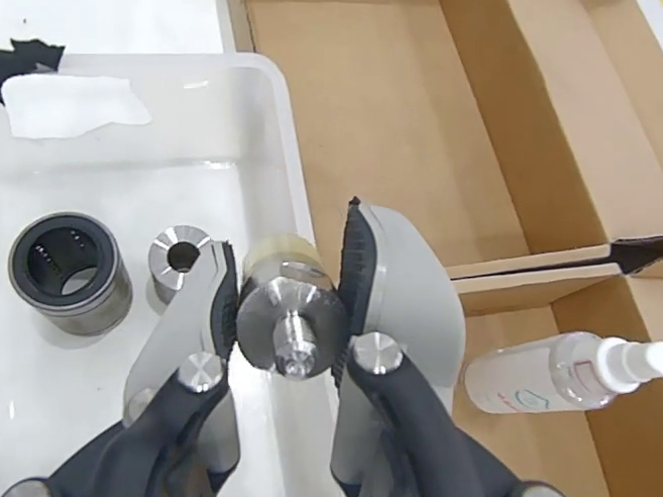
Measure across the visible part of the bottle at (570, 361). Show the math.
Physical size ~ 4.0 cm
Endpoints: (569, 333), (573, 410)
Size in pixels = sqrt((573 - 569)**2 + (410 - 333)**2) = 77 px
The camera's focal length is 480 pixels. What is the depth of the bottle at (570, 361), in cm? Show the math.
Depth = focal length * physical size / size in pixels = 480 * 4.0 / 77 = 24.9 cm
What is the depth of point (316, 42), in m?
0.404
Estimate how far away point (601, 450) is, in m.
0.326
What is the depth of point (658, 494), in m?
0.289
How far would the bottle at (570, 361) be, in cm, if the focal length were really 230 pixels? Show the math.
Depth = focal length * physical size / size in pixels = 230 * 4.0 / 77 = 11.9 cm
